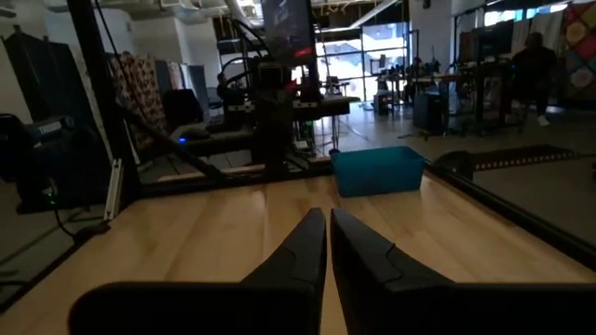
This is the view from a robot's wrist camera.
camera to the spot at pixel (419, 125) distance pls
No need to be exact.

4.5 meters

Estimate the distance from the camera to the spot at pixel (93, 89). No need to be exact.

0.7 meters

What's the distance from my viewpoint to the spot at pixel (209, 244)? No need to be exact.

0.5 meters

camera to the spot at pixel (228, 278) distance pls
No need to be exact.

0.4 meters

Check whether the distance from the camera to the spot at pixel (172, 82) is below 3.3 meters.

No

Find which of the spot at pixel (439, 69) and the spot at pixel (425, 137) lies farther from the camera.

The spot at pixel (439, 69)

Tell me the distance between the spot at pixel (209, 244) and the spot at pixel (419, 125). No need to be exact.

4.5 meters

